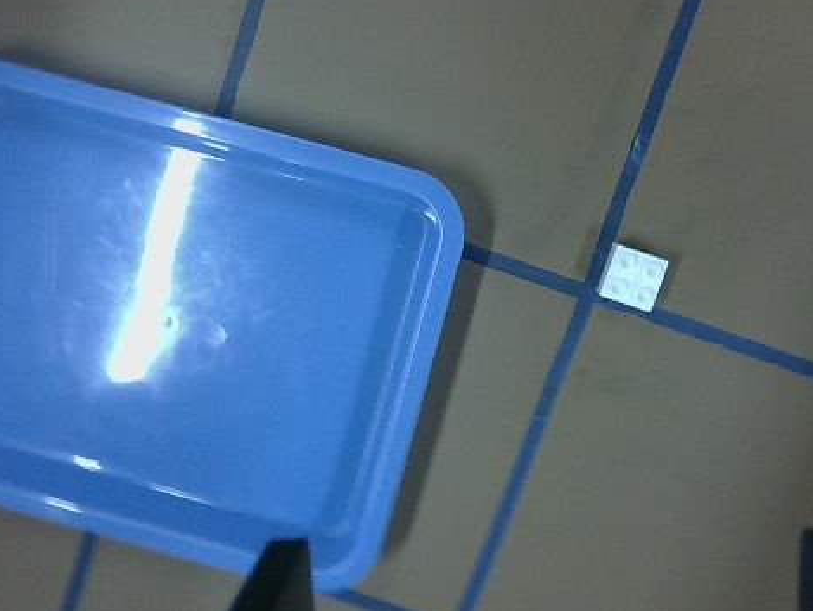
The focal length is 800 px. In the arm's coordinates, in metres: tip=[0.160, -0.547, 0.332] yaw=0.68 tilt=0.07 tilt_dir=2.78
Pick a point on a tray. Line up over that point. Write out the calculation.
Tray: at (189, 305)
Where the gripper would land: (530, 324)
Gap right in the image ≈ -0.213 m
Gap up in the image ≈ 0.015 m
Image right, in the arm's axes = (cos(yaw), sin(yaw)) = (cos(0.68), sin(0.68)) = (0.778, 0.629)
Image up, in the arm's axes = (-sin(yaw), cos(yaw)) = (-0.629, 0.778)
Move = gap right × image right + gap up × image up = -0.213 × (0.778, 0.629) + 0.015 × (-0.629, 0.778) = (-0.175, -0.122) m
New position = tip + move = (0.160, -0.547) + (-0.175, -0.122) = (-0.015, -0.669) m
Distance to move = √((-0.175)² + (-0.122)²) = 0.213 m
Lined up before moving (within 0.02 m)? 0.213 ≥ 0.02, so no
